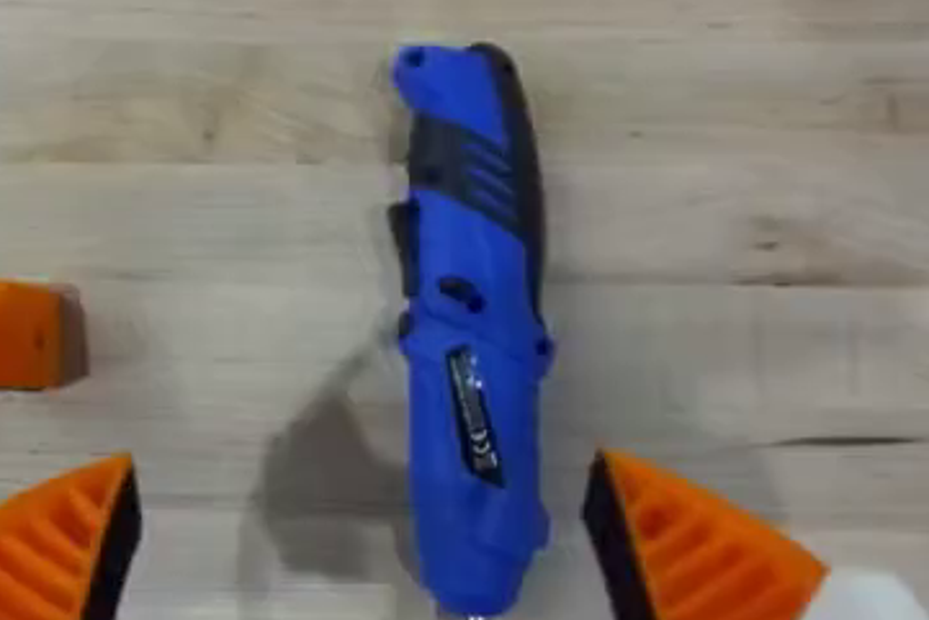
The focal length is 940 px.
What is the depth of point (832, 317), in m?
0.354
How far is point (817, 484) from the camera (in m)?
0.358
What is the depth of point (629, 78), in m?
0.356
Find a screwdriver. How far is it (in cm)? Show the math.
Pixel: (467, 346)
Edges: (457, 46), (493, 616)
Apparent span = sqrt((493 - 457)^2 + (616 - 46)^2) = 571 px
Physical span: about 19.9 cm
Depth = focal length * physical span / apparent span = 940 * 19.9 / 571 = 32.8 cm
